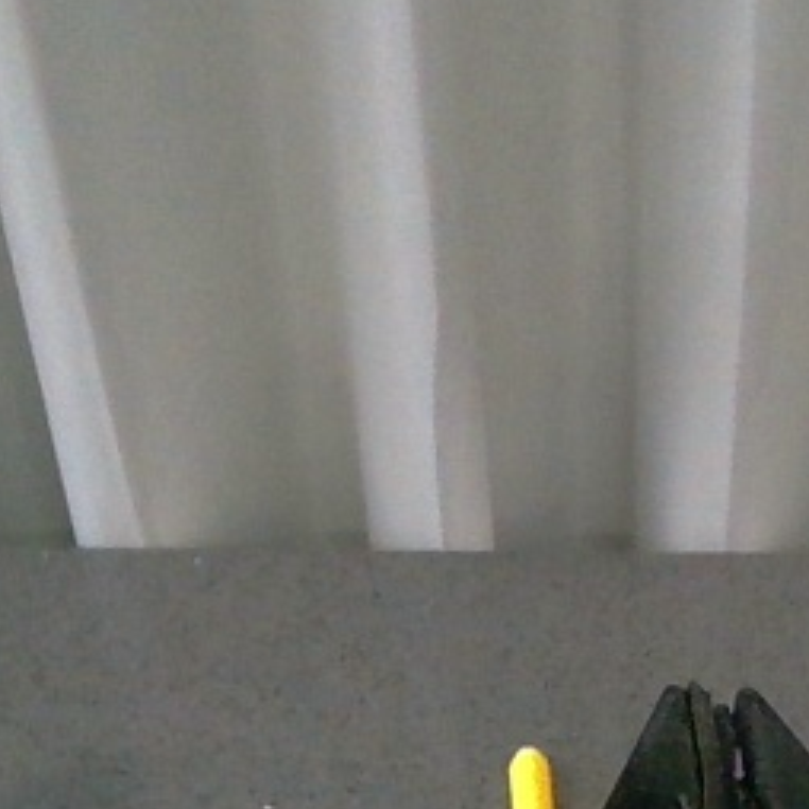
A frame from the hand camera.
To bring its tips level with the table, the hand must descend 29 cm.
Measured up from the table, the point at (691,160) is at 20 cm.
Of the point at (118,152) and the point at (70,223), the point at (118,152) is higher.
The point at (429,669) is 0 cm above the table.
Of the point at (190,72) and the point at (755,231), the point at (755,231) is lower.
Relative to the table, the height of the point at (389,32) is 26 cm.
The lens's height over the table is 36 cm.
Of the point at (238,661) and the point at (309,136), the point at (309,136) is higher.
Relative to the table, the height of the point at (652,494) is 2 cm.
